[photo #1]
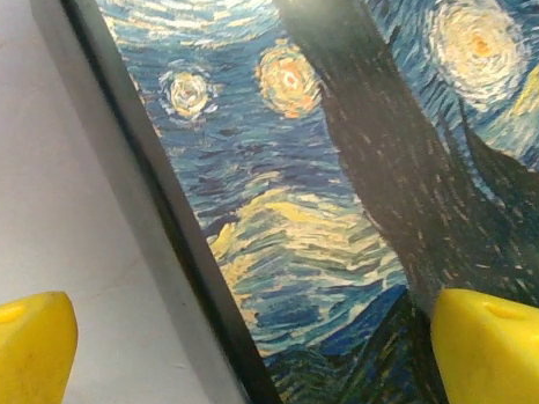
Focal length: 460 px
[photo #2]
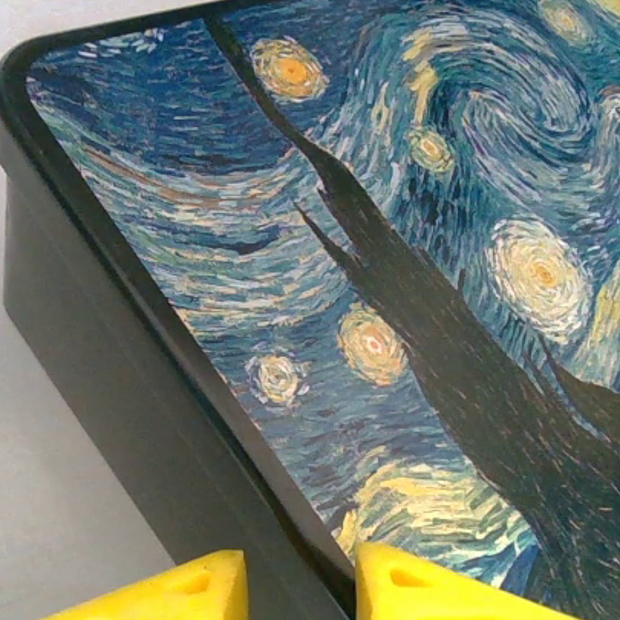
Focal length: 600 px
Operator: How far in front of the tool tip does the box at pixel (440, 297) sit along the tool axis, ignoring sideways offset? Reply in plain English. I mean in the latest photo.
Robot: Approx. 4.6 cm.
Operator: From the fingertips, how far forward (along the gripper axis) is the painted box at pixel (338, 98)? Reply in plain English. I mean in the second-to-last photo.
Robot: Roughly 3.1 cm.
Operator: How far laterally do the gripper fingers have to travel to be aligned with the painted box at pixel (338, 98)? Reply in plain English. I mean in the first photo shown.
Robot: Looks like 1.9 cm to the right.
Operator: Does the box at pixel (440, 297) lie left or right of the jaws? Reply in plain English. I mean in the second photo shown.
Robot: Confirmed: right.
